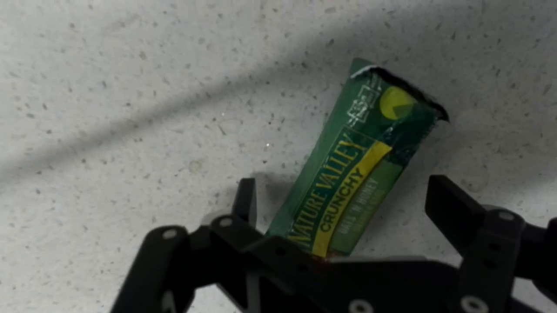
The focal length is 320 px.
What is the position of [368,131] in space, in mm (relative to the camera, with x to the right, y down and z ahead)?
(37, -9, 136)

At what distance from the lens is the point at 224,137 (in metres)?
0.158

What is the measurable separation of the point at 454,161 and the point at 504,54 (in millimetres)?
57

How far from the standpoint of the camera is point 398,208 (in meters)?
0.181

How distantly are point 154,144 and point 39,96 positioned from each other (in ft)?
0.175

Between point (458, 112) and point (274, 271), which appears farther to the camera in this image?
point (458, 112)

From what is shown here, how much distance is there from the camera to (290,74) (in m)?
0.148

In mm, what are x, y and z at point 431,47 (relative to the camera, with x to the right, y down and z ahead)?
(70, -49, 148)

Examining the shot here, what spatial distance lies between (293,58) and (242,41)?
2.4 cm

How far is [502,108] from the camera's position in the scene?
0.532ft

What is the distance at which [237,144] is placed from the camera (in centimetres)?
16.0

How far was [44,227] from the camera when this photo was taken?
17.0 cm

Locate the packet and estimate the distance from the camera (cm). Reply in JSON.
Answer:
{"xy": [348, 173], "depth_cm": 14.2}

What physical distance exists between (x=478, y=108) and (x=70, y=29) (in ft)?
0.635

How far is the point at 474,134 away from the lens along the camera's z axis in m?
0.167

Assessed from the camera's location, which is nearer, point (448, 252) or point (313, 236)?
point (313, 236)

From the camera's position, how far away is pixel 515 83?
0.158 meters

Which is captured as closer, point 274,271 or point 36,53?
point 274,271
